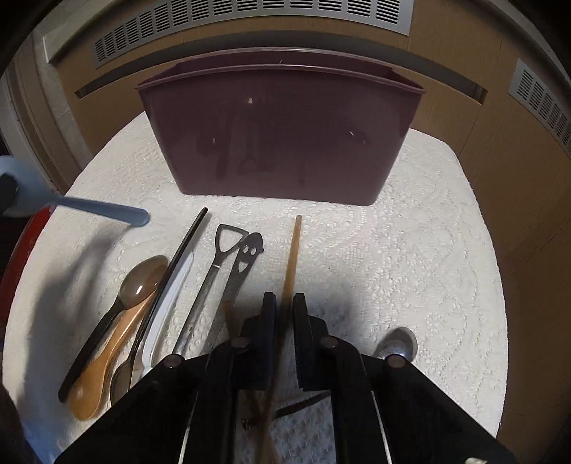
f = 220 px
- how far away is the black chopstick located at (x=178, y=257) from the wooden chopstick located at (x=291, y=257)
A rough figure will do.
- About 0.08 meters.
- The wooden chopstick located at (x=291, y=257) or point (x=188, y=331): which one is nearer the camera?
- Point (x=188, y=331).
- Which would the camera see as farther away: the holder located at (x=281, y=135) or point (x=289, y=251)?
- Point (x=289, y=251).
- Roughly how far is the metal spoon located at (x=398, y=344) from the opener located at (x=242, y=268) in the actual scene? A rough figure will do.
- About 0.11 meters.
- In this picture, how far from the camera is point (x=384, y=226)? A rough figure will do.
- About 0.16 meters.
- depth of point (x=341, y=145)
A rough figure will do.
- About 0.13 meters.
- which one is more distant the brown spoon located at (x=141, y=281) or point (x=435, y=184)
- Point (x=435, y=184).
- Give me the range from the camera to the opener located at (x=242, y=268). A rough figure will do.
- About 0.14 meters.
